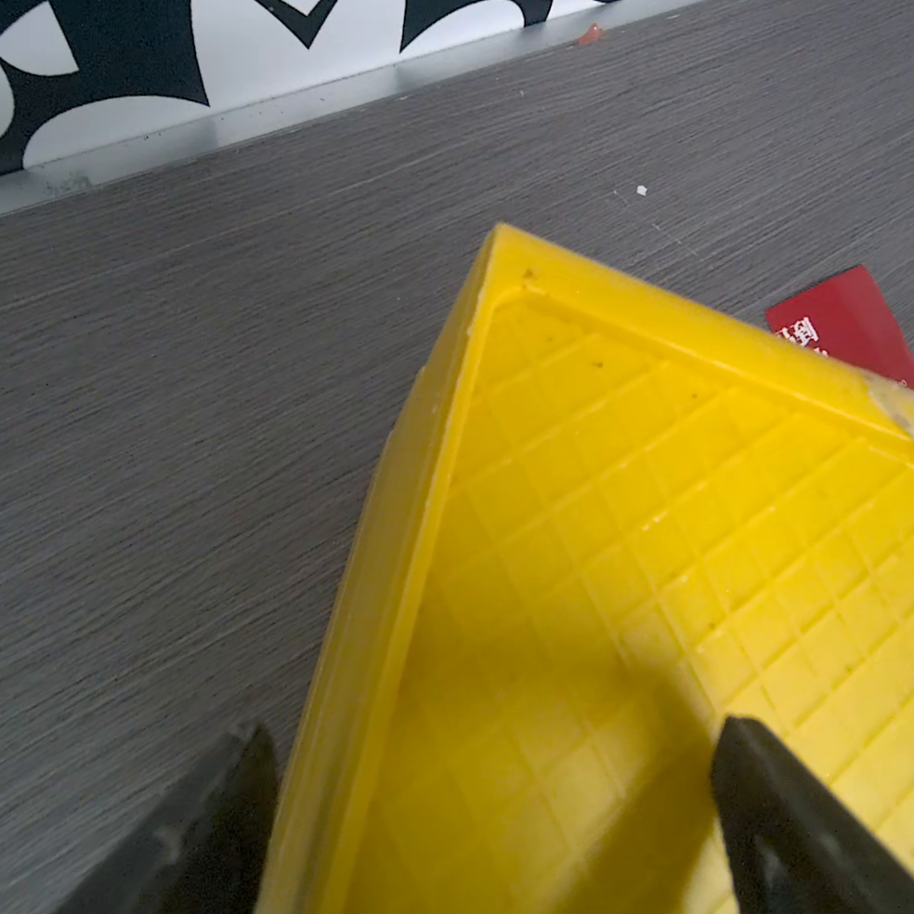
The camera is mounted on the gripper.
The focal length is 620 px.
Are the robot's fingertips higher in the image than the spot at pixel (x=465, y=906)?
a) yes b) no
a)
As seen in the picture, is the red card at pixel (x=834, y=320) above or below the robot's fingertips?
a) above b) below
a)
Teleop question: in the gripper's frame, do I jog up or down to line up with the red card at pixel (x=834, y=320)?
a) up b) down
b)
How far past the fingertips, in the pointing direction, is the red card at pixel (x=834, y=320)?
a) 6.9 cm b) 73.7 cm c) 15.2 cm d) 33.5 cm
d)
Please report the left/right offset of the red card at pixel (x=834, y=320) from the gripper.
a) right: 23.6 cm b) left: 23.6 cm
a)
